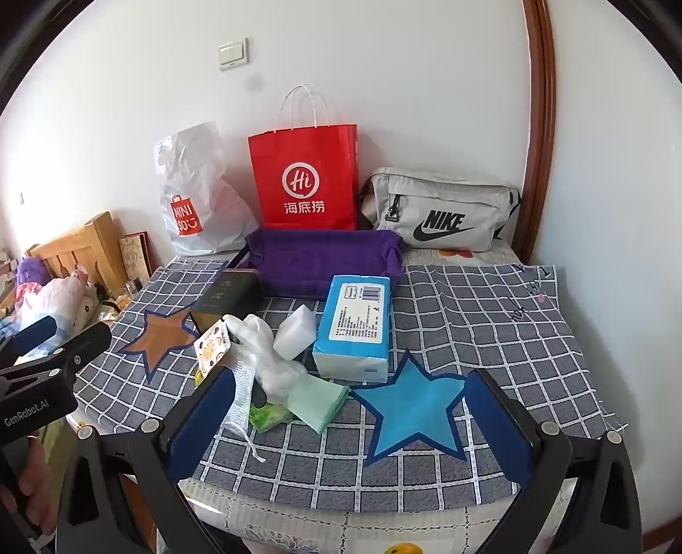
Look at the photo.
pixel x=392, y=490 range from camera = 0.203 meters
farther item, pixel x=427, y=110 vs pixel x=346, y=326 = pixel x=427, y=110
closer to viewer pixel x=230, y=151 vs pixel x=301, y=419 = pixel x=301, y=419
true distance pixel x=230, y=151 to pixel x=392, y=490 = 0.809 meters
